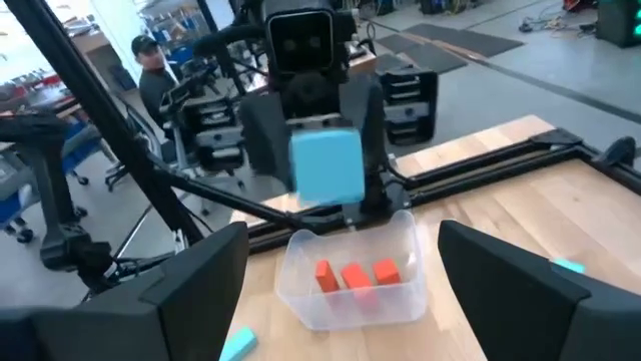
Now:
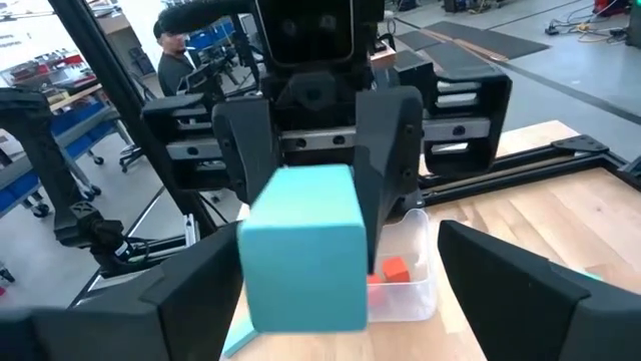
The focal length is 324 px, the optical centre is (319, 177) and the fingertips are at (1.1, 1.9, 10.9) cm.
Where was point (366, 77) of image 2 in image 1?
[342, 78]
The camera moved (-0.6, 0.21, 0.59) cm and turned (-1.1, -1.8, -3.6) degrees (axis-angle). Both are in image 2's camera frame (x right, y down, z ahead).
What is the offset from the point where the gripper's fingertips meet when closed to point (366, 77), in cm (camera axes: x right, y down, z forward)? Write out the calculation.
In image 1: (342, 78)
Lens distortion: small
With the camera's turn undone = (342, 78) rotated by (1.1, 1.8, 3.6) degrees = (359, 73)
Disparity in x = 359 - 366 = -7 px, too small to triangulate
Depth: about 17.5 cm
Right of the camera = (x - centre x) * depth / focal length = (366 - 319) * 17.5 / 324 = 2.5 cm
Down from the camera = (y - centre y) * depth / focal length = (77 - 177) * 17.5 / 324 = -5.4 cm
Offset = (right, down, depth) - fingertips = (2.5, -5.4, 17.5) - (1.1, 1.9, 10.9) = (1.4, -7.3, 6.6) cm
Is that point where the fingertips would close? no
